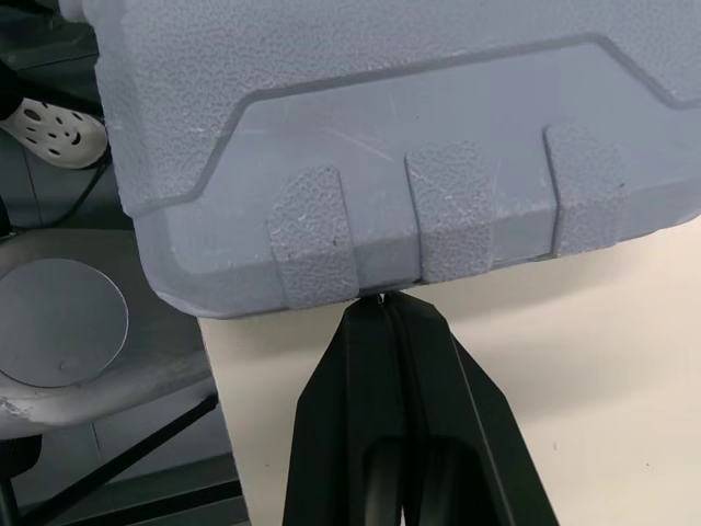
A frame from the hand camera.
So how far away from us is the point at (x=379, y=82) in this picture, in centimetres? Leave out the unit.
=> 7.4
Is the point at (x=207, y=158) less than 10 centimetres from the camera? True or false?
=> true
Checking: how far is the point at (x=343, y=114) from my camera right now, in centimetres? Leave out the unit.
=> 7.3
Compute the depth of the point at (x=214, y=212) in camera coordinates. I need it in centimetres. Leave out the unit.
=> 7.2
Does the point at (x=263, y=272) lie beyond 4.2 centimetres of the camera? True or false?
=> true
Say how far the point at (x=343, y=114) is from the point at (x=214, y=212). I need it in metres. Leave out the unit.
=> 0.028
